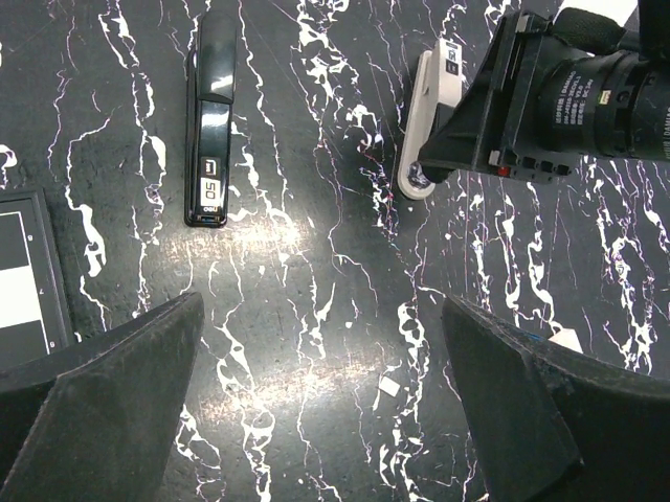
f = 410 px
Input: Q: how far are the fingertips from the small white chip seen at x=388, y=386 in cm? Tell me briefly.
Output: It's 24.9 centimeters.
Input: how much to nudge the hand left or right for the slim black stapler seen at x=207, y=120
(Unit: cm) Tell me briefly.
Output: Something like 8.3 centimeters left.
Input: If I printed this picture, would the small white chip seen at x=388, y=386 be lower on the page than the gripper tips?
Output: Yes.
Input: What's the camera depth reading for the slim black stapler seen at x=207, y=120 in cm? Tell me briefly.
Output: I'd estimate 28.7 centimeters.
